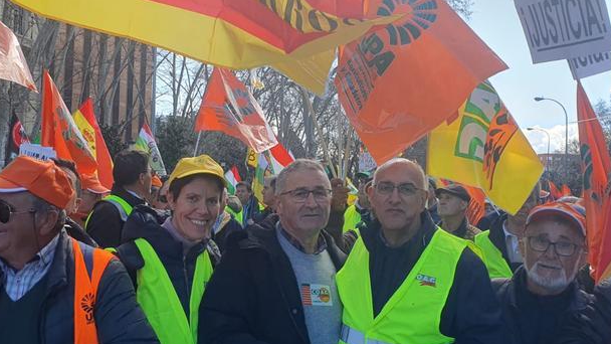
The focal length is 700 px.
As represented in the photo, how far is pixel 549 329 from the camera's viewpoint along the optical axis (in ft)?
9.80

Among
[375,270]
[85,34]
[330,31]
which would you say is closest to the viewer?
[375,270]

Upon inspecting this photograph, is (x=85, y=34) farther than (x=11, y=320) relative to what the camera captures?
Yes

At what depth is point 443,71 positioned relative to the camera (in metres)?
4.00

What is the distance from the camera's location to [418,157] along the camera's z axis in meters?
48.1

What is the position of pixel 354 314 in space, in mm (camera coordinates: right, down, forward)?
(200, 585, 2874)

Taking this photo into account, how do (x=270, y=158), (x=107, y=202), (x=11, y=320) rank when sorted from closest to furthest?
(x=11, y=320), (x=107, y=202), (x=270, y=158)

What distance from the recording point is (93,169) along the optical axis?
6.75m

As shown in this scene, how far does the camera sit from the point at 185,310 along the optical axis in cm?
297

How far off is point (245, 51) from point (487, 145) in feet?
9.32

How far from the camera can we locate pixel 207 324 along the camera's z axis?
9.24 feet

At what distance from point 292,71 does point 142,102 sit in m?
20.4

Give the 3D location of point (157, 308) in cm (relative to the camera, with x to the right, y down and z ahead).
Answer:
(-62, 57, 290)

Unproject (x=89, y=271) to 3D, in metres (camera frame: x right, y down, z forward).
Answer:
(-0.78, 0.36, 2.51)

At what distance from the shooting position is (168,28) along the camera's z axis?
317 centimetres

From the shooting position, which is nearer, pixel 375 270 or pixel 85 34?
pixel 375 270

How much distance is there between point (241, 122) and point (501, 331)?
607cm

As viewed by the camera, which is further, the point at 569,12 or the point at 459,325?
the point at 569,12

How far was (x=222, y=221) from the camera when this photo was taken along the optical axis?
591cm

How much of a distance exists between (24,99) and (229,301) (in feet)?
52.1

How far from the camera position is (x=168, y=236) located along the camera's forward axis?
3.10 metres

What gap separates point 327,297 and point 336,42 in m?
1.26

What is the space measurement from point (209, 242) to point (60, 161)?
4.68 feet
